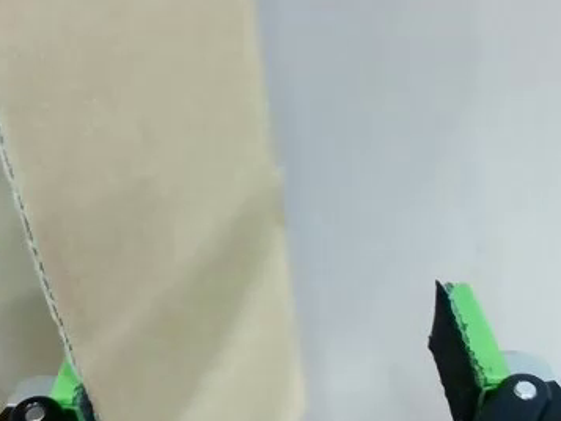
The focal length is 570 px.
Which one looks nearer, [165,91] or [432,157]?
[165,91]

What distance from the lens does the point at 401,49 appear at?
0.372 m

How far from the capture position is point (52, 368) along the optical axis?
28.2cm

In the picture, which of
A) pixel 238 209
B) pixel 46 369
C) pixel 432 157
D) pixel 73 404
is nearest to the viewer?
pixel 73 404

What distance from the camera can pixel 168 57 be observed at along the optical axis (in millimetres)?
138

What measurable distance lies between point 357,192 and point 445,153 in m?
0.090

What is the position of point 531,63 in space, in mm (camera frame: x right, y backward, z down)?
(221, -460, -125)

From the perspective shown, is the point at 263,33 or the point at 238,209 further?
the point at 263,33

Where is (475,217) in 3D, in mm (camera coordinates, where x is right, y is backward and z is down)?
(163, -462, 7)

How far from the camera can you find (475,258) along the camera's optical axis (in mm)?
476

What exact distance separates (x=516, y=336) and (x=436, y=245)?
0.654ft

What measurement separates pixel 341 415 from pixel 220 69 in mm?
344

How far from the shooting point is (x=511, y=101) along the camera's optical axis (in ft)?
1.492

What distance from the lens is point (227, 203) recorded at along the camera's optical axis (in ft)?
0.572

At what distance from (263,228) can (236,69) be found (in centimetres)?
5.8

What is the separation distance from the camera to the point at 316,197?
362mm

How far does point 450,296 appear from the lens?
132 millimetres

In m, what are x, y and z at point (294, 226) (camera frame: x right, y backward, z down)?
(0.009, -0.358, 0.010)

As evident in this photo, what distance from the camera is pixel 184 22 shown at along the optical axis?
0.143 meters

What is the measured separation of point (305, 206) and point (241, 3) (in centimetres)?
20.0

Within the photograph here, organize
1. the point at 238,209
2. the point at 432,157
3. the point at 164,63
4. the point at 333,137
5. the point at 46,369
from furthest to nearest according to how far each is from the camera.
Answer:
1. the point at 432,157
2. the point at 333,137
3. the point at 46,369
4. the point at 238,209
5. the point at 164,63

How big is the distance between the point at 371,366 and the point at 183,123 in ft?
1.108

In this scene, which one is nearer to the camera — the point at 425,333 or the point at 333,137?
the point at 333,137
